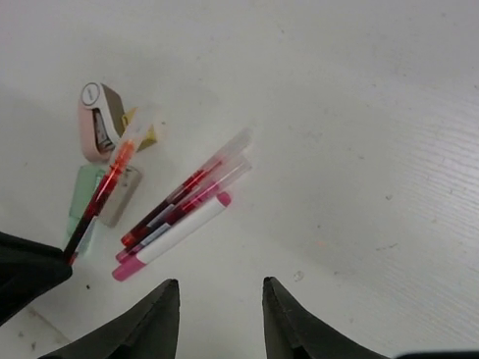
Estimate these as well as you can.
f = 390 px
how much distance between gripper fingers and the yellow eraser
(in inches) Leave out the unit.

9

